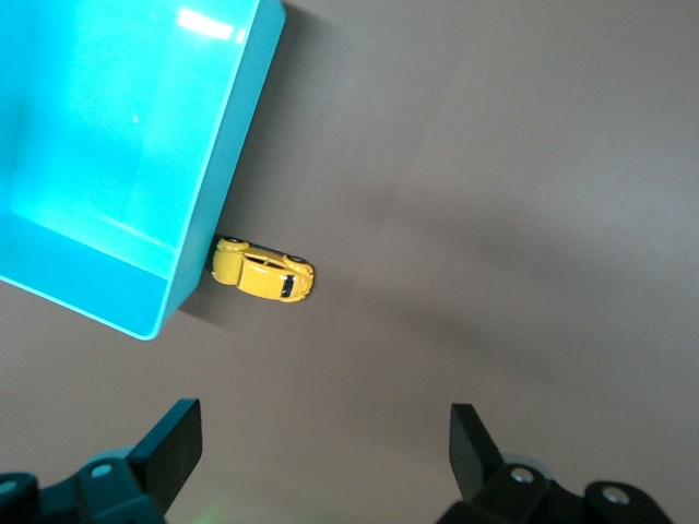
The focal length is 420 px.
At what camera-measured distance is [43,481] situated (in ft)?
1.890

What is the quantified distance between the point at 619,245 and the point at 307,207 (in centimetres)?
31.2

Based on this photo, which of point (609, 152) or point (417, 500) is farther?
point (417, 500)

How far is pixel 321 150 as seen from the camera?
41.2 centimetres

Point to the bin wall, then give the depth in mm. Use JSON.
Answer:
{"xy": [236, 142], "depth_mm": 391}

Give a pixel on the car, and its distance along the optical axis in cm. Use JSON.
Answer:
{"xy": [263, 272], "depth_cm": 42.0}

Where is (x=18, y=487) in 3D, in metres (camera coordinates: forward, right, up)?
(0.096, -0.076, -0.050)

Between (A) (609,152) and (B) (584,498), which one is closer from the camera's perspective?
(B) (584,498)

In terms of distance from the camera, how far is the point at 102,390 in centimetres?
52.1

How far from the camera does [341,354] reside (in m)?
0.477

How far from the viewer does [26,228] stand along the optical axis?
1.465 feet

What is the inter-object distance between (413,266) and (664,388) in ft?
1.007

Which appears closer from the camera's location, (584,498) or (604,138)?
(584,498)

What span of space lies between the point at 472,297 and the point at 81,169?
0.431 metres

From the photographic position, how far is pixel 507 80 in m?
0.379

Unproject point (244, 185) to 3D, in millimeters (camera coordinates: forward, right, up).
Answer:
(430, -111, 83)

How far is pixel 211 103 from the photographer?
0.408 metres

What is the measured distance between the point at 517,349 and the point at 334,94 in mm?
324

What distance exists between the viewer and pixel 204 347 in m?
0.491
